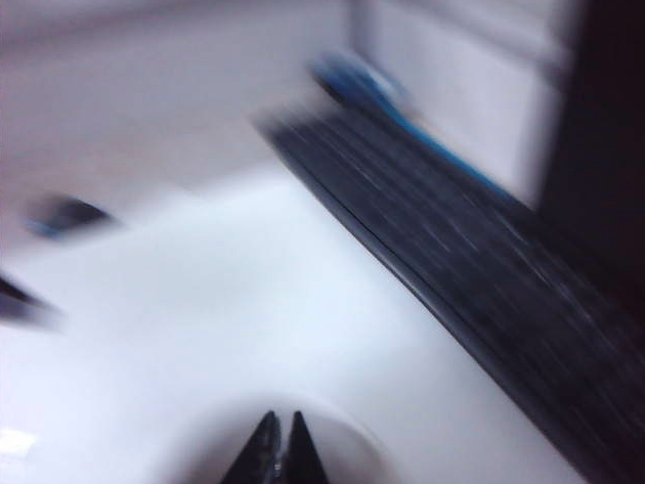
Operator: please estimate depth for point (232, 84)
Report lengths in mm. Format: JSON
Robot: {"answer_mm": 655}
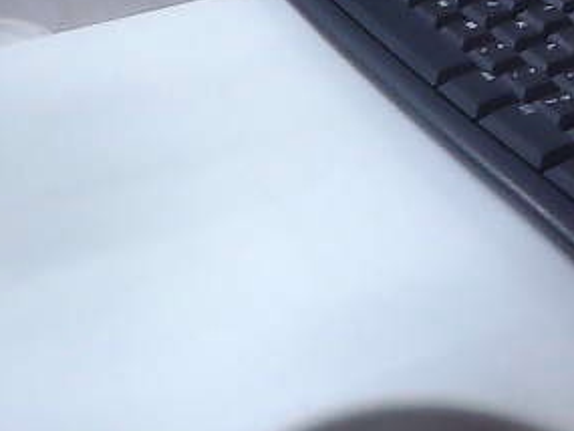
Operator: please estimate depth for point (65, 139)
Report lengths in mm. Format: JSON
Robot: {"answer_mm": 358}
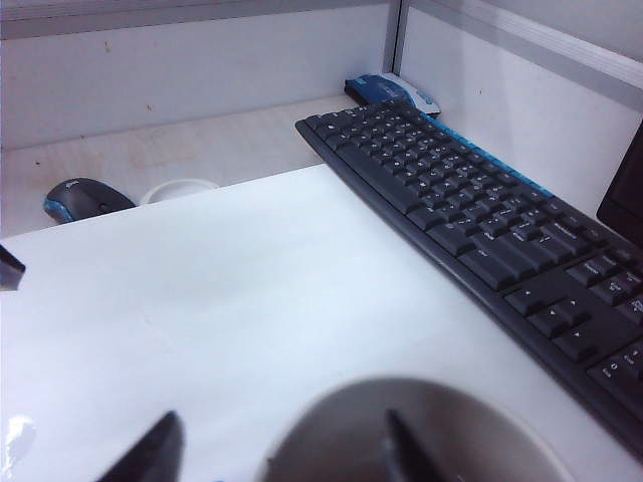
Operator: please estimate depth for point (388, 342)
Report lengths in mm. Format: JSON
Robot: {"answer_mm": 295}
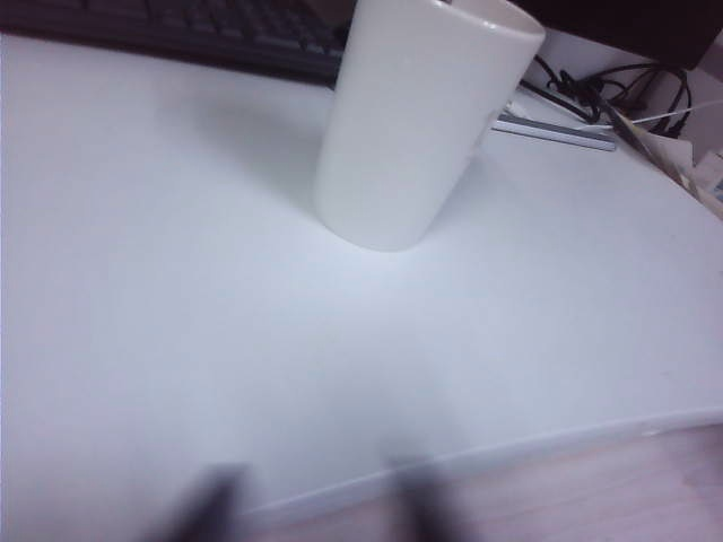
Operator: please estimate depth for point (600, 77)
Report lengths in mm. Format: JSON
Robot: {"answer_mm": 764}
